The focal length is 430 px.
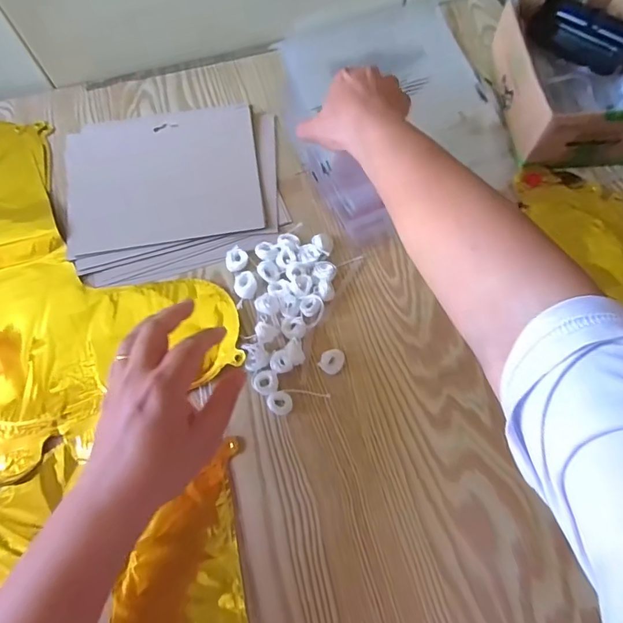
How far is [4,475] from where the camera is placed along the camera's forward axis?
35.4 centimetres

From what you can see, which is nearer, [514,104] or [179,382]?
[179,382]

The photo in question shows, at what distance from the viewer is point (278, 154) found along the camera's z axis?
483mm

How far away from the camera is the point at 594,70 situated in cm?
45.4

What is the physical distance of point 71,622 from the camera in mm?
232

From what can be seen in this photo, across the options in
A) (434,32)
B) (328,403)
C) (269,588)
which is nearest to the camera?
(269,588)

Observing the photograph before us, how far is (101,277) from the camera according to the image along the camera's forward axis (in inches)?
17.08

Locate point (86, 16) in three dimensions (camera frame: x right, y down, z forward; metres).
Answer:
(-0.287, -0.377, 0.550)

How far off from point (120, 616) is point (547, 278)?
37.2 cm

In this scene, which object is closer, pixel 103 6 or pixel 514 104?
pixel 514 104

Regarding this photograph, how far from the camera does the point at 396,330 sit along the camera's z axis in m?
0.396

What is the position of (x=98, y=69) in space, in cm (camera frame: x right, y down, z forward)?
(-28.7, -32.7, 58.0)

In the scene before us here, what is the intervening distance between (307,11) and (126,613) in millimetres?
759

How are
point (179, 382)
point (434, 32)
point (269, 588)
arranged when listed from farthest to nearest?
point (434, 32) → point (269, 588) → point (179, 382)

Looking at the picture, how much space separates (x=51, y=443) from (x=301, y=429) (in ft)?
0.702

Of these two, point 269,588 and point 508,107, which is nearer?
point 269,588

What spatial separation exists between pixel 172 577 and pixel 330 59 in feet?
1.894

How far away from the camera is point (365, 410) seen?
0.369 metres

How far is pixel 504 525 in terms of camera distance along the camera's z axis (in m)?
0.329

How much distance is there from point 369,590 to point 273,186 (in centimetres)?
38.0

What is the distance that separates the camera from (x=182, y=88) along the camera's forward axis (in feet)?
1.748

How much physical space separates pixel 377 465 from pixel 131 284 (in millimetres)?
288

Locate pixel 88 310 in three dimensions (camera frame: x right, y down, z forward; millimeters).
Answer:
(-214, -1, 413)
